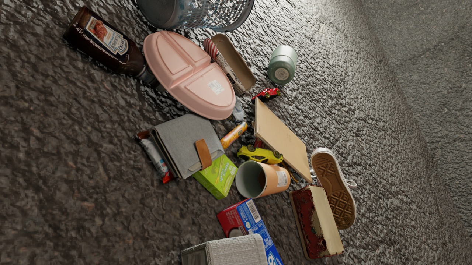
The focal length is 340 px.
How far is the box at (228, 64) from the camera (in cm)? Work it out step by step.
Endpoints: (212, 37), (249, 90)
Actual span ≈ 15.8 cm
Span in the image = √((249 - 212)² + (90 - 37)²) = 65 px
Distance from the camera = focal length × actual span / span in the image = 340 × 15.8 / 65 = 82.6 cm
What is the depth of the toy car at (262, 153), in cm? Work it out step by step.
Endpoints: (237, 150), (283, 158)
Actual span ≈ 10.2 cm
Span in the image = √((283 - 237)² + (158 - 150)²) = 47 px
Distance from the camera = focal length × actual span / span in the image = 340 × 10.2 / 47 = 73.8 cm
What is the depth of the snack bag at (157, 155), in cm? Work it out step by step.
Endpoints: (141, 132), (170, 181)
Actual span ≈ 9.8 cm
Span in the image = √((170 - 141)² + (181 - 132)²) = 57 px
Distance from the camera = focal length × actual span / span in the image = 340 × 9.8 / 57 = 58.5 cm
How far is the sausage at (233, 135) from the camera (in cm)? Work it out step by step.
Endpoints: (221, 145), (247, 123)
Actual span ≈ 7.3 cm
Span in the image = √((247 - 221)² + (145 - 123)²) = 34 px
Distance from the camera = focal length × actual span / span in the image = 340 × 7.3 / 34 = 73.0 cm
